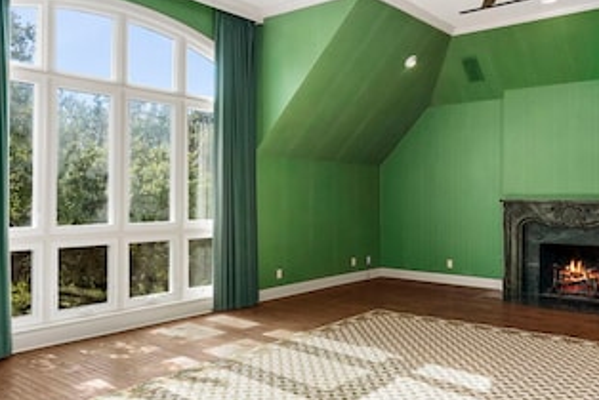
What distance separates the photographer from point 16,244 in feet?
16.7

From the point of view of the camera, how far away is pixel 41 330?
17.0 feet

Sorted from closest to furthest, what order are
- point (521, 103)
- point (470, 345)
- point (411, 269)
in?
1. point (470, 345)
2. point (521, 103)
3. point (411, 269)

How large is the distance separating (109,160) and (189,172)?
0.92m

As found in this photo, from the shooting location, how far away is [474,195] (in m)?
7.81

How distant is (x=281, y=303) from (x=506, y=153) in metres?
3.70

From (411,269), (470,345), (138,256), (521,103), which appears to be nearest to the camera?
(470,345)

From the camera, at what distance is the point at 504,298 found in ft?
22.5

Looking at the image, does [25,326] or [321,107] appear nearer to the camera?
[25,326]

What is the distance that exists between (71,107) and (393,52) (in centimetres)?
362

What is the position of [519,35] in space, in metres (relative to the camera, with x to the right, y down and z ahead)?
(2.77, -2.07, 6.47)

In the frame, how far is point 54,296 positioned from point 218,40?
3135 millimetres

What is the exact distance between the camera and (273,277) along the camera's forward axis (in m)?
7.16

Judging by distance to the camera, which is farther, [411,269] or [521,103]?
[411,269]

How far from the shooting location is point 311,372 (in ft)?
13.9

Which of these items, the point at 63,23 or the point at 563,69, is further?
the point at 563,69

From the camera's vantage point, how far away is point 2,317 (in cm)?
483

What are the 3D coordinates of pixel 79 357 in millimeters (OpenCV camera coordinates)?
(-1796, 1310, 4875)

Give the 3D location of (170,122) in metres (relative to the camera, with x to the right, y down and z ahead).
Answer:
(-1.36, -0.85, 6.18)

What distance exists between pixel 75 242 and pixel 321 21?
3345 millimetres

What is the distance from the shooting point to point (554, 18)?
6.05 m

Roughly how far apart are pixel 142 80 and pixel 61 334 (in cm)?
259

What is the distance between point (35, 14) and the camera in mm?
5172
